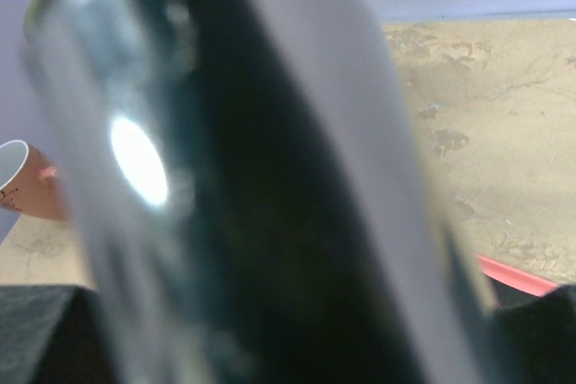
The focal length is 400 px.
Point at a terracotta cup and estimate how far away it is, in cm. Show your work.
Position in the image: (11, 181)
Endpoints: (14, 211), (36, 148)
Span in the image = √((36 - 14)² + (211 - 148)²) = 67 px
Physical span ≈ 8.0 cm
Distance = focal length · physical span / span in the image = 400 · 8.0 / 67 = 47.8 cm
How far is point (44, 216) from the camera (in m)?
0.517
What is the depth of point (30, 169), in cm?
47.0
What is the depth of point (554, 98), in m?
0.418
